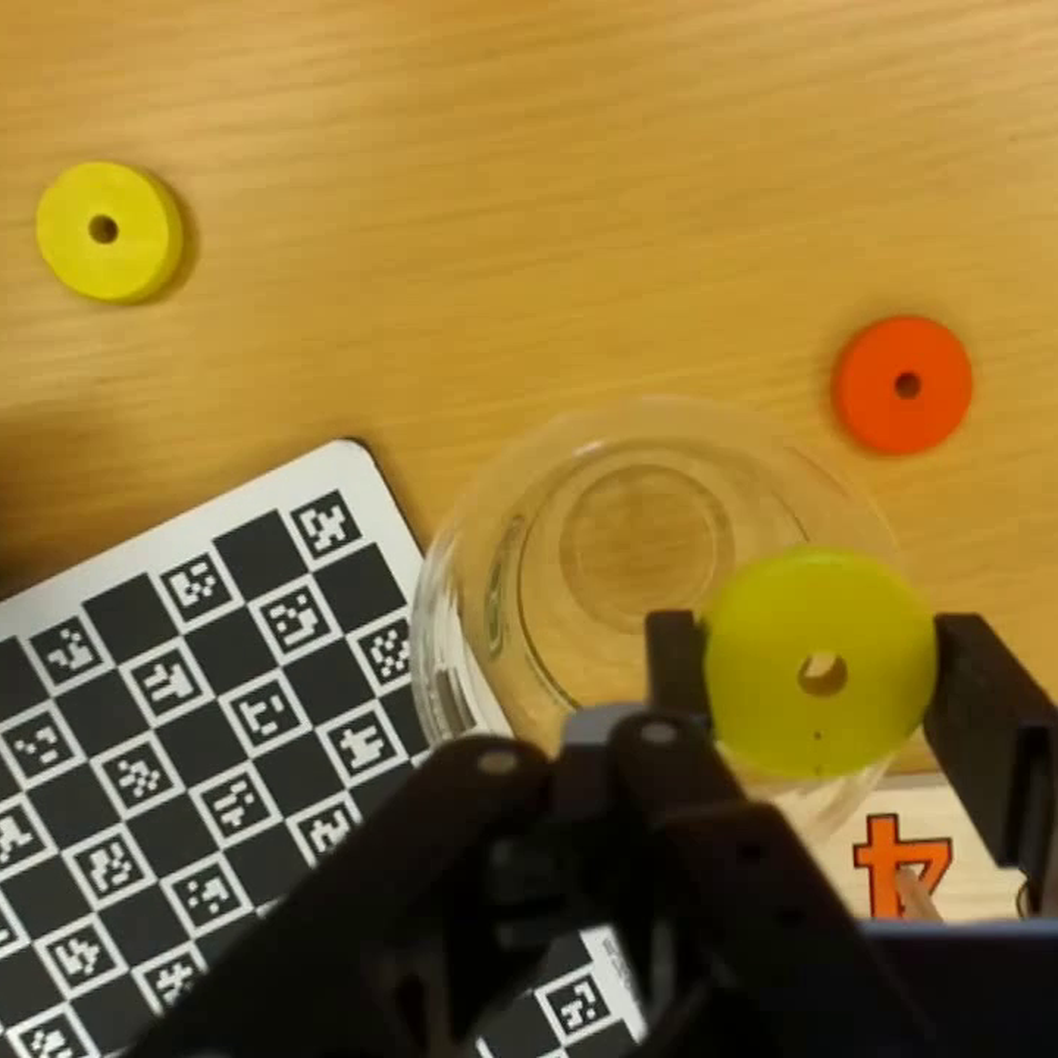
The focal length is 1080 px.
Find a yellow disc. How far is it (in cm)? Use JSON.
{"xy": [106, 207], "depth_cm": 28.0}
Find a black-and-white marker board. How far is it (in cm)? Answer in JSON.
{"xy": [40, 805], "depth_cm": 30.4}
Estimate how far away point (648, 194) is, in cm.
29.3
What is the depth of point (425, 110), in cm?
28.9
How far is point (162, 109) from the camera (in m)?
0.289
